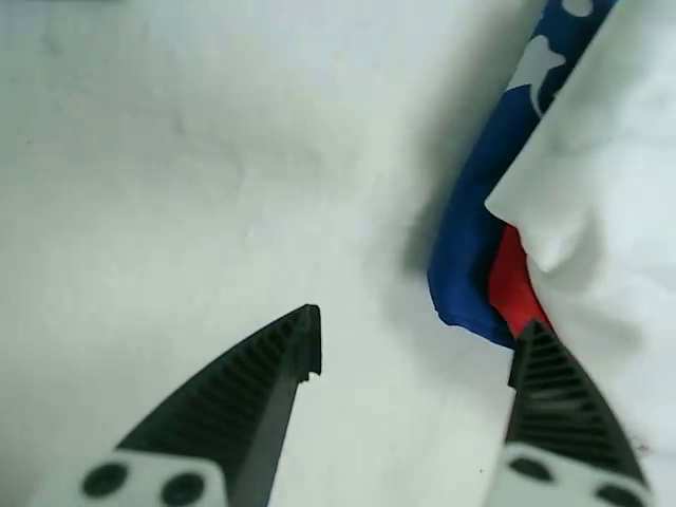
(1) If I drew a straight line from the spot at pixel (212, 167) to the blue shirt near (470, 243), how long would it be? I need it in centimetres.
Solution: Around 10.5 cm
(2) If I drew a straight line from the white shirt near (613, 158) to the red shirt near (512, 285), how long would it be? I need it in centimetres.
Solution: Around 5.0 cm
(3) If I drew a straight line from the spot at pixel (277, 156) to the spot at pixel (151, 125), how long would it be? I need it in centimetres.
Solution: Around 4.9 cm
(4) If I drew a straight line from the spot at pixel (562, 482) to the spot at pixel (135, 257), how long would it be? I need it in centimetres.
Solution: Around 16.9 cm
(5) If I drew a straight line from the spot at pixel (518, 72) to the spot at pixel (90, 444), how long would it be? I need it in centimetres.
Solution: Around 22.7 cm
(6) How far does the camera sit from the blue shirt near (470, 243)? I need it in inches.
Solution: Around 7.1 in
